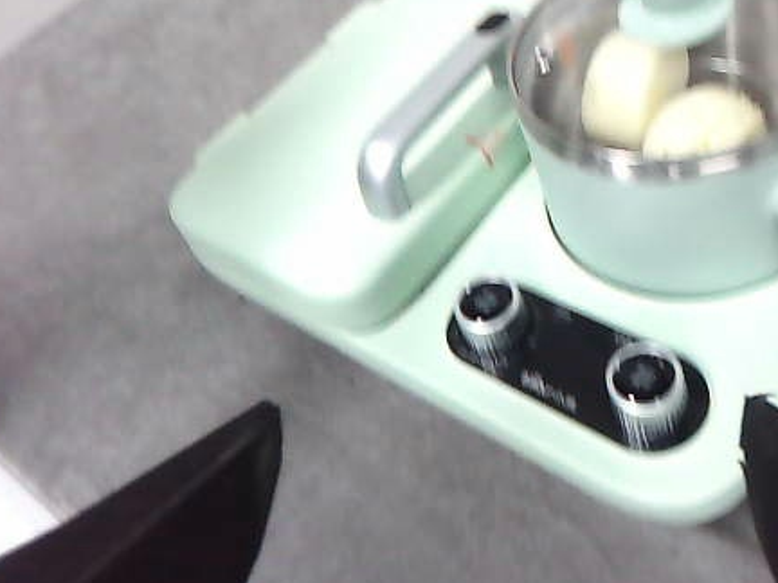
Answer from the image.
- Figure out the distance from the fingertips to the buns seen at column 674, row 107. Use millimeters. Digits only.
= 277
